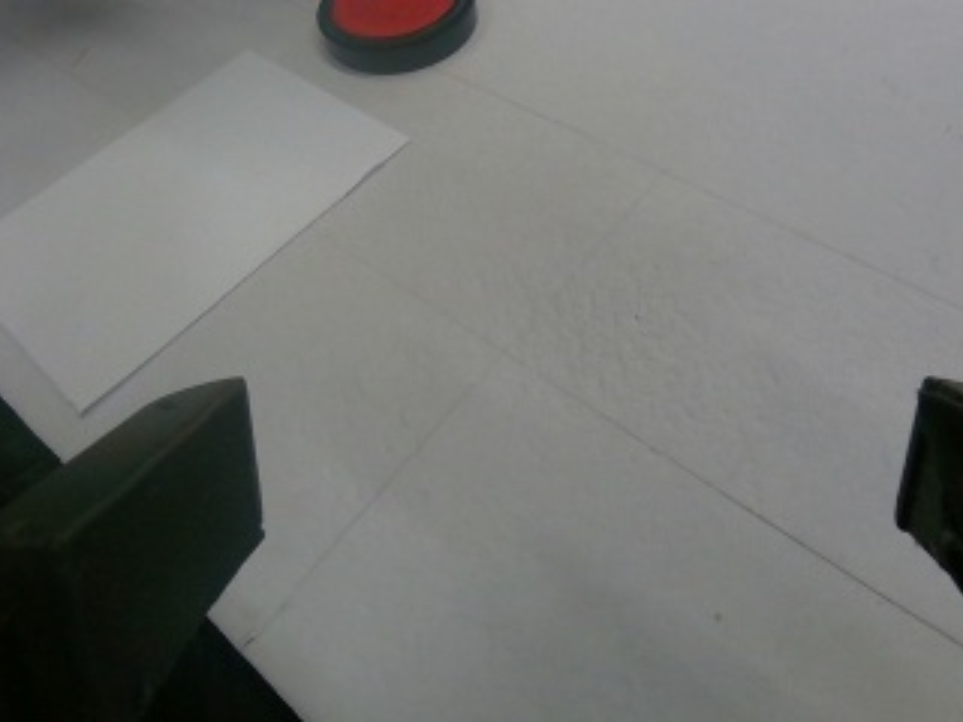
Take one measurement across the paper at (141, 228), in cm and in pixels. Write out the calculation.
True span ≈ 14.5 cm
Edge pixels: (15, 335), (310, 87)
Span in pixels = √((310 − 15)² + (335 − 87)²) = 385 px
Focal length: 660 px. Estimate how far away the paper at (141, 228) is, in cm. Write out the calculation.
Distance = focal length × true span ÷ span in pixels = 660 × 14.5 ÷ 385 = 24.9 cm
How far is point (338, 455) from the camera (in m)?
0.19
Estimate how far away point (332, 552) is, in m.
0.18
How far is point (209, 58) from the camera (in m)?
0.29
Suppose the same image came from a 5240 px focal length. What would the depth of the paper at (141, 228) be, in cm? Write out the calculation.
Distance = focal length × true span ÷ span in pixels = 5240 × 14.5 ÷ 385 = 197.4 cm
